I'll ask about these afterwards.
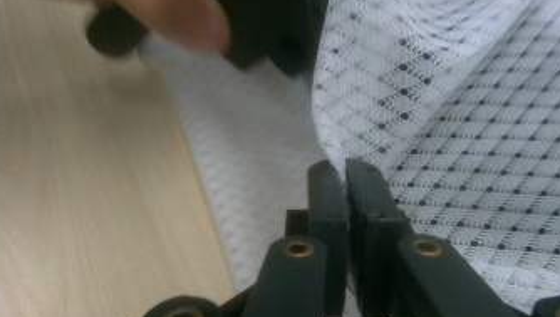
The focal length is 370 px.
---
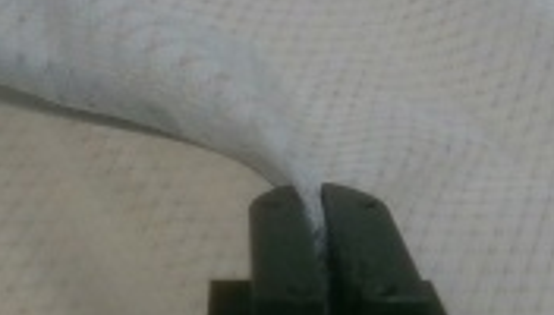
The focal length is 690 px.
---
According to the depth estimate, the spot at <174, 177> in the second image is 170 mm from the camera.
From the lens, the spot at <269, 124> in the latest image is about 131 mm away.
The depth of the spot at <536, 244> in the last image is 196 mm.
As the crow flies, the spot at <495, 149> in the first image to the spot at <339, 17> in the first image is 121 mm.
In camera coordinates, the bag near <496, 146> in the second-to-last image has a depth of 186 mm.
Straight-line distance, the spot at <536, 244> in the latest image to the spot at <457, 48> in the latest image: 70 mm.
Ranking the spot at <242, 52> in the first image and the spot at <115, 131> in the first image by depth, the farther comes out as the spot at <115, 131> in the first image.
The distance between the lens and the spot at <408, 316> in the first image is 66 mm.
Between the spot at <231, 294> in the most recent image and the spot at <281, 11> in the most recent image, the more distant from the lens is the spot at <281, 11> in the most recent image.
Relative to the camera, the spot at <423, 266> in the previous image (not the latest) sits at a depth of 63 mm.
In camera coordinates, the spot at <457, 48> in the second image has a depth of 230 mm.
